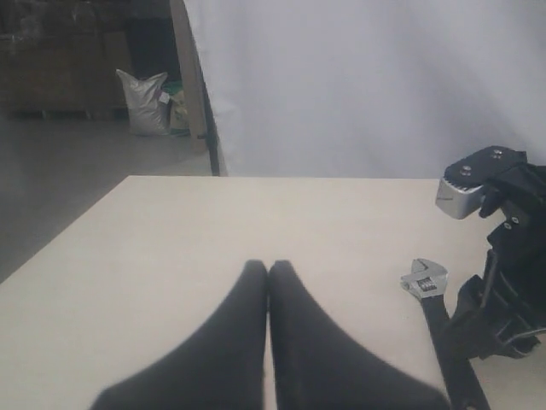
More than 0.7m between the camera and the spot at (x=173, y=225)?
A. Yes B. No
B. No

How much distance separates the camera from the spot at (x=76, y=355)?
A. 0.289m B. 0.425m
B. 0.425m

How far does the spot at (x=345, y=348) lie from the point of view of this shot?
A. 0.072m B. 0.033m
A. 0.072m

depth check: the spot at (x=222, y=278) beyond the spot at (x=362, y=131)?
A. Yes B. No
B. No

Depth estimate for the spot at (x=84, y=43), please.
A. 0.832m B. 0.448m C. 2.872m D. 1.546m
C. 2.872m

